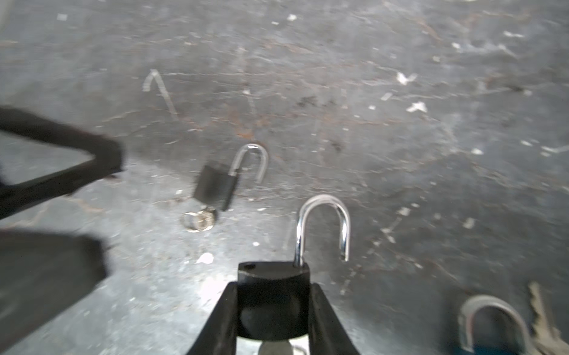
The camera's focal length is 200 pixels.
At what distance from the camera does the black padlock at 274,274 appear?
8.4 centimeters
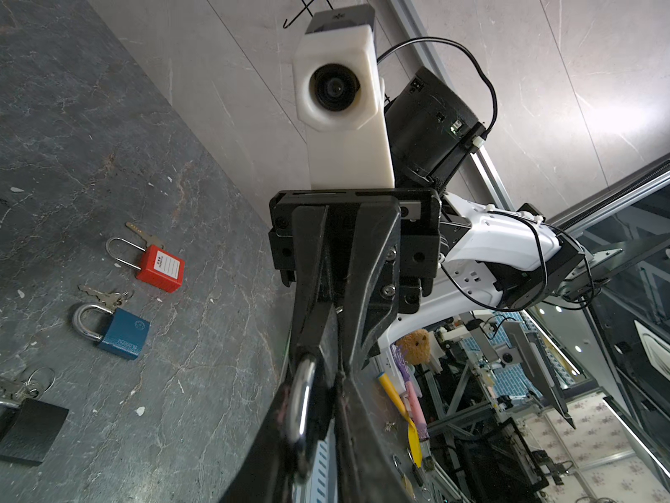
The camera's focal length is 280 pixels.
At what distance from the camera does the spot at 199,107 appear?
61.5 centimeters
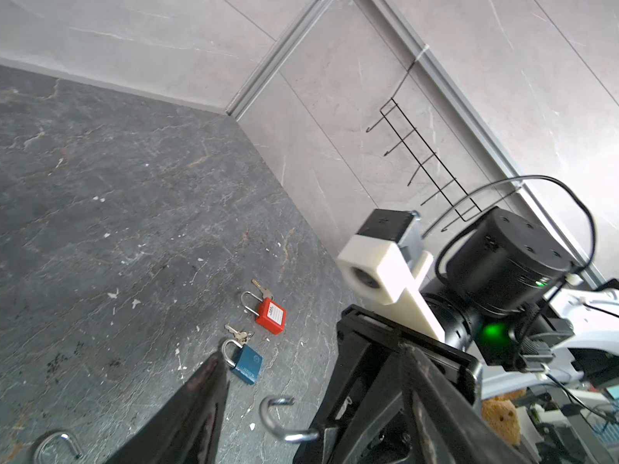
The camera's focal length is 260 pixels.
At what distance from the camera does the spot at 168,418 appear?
6.6 centimeters
